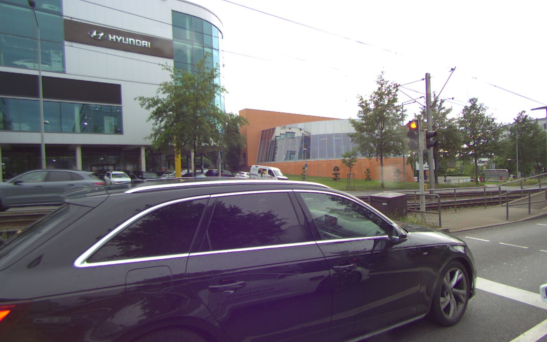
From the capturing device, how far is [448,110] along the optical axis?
42442 mm

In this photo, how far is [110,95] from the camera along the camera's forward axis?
30397 millimetres

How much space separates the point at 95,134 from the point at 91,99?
11.3 ft

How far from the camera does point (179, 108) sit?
23013mm

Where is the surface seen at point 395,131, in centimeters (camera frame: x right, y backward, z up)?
(1428, -3420, 442)

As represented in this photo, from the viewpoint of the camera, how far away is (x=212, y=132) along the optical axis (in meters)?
22.7

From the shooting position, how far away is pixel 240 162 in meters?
64.7

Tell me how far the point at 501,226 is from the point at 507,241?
208cm

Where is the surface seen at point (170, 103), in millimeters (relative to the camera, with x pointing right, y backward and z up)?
(-8444, -23848, 5296)

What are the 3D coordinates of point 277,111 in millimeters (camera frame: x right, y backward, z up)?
(885, -68381, 13436)

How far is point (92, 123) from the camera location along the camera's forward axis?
97.3ft

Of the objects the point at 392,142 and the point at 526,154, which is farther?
the point at 526,154

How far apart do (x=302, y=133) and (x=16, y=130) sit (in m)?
41.7

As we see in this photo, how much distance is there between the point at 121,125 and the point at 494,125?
56.2m

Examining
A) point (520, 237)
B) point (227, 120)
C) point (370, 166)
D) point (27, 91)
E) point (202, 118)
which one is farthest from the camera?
point (370, 166)

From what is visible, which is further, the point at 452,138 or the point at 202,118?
the point at 452,138

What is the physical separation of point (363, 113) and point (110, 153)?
3894 centimetres

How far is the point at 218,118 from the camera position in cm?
2339

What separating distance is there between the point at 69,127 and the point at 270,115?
43.8 meters

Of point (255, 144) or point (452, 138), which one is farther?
point (255, 144)

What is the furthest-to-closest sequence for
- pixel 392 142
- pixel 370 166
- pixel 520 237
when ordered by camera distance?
pixel 370 166
pixel 392 142
pixel 520 237

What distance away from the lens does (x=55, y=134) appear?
27.9 meters

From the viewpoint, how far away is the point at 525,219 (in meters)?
9.53
